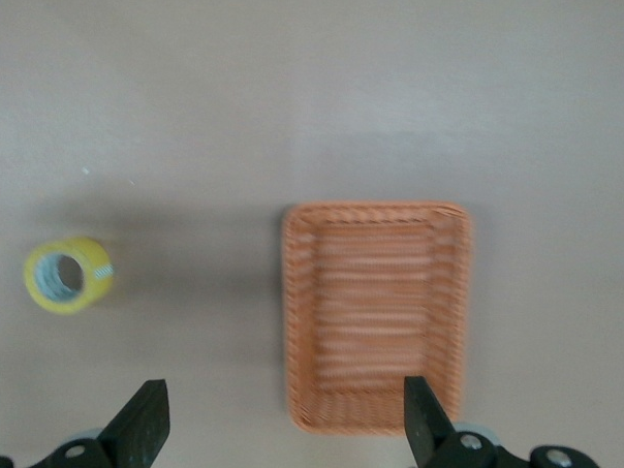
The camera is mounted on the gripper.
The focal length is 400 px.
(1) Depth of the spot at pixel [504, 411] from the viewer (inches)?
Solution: 24.1 in.
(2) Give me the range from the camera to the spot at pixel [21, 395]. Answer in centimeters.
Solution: 66.0 cm.
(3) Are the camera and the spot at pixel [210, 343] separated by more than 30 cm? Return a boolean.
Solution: True
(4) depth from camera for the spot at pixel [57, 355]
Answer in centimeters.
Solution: 64.4 cm.
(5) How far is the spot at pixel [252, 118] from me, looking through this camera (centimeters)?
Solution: 56.4 cm.
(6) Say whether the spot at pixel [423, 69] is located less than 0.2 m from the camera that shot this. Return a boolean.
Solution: False
